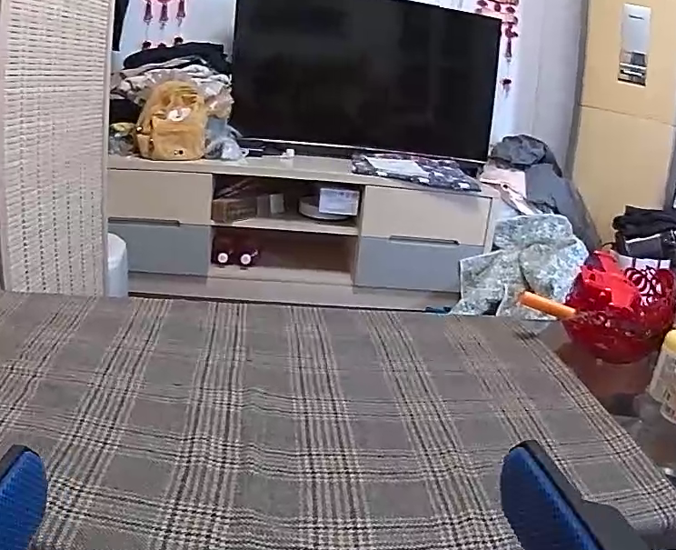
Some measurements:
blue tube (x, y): not in view
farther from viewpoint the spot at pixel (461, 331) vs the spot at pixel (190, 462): the spot at pixel (461, 331)
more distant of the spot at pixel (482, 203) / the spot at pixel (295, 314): the spot at pixel (482, 203)
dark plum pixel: not in this picture
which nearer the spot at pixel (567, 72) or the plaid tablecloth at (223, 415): the plaid tablecloth at (223, 415)
